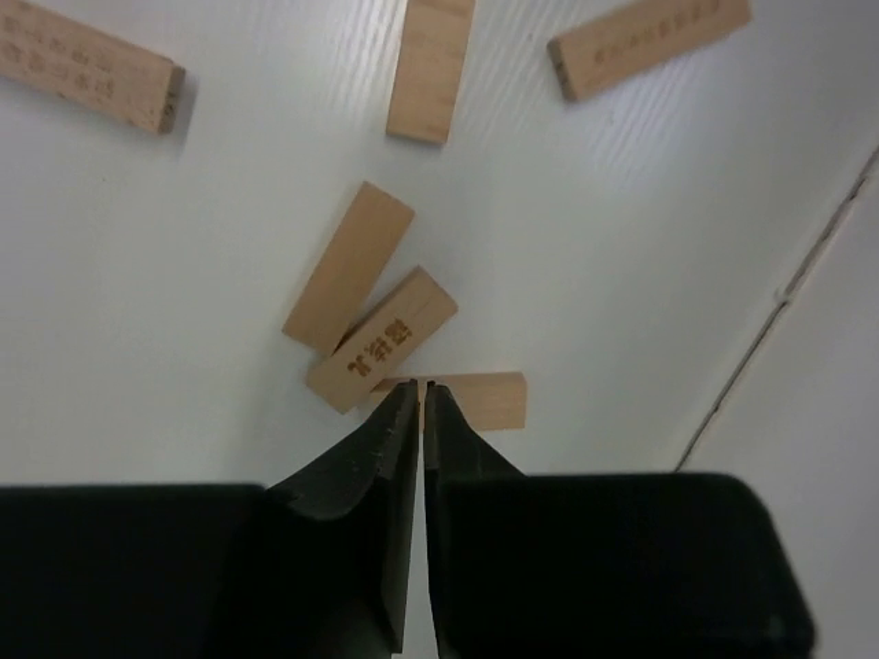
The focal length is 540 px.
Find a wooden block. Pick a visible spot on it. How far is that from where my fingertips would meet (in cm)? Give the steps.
Where the fingertips would meet: pixel (420, 397), depth: about 14.9 cm
Wooden block: pixel (52, 54), depth: about 17.8 cm
Forward = object depth - fingertip depth = 17.8 - 14.9 = 2.9 cm
Right of the fingertips: about -12.4 cm
Down from the fingertips: about -11.1 cm
Total distance = sqrt(forward^2 + right^2 + down^2) = sqrt(2.9^2 + (-12.4)^2 + (-11.1)^2) = 16.9 cm
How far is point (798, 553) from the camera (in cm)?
32.4
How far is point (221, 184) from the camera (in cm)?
22.4
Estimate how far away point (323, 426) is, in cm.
26.7
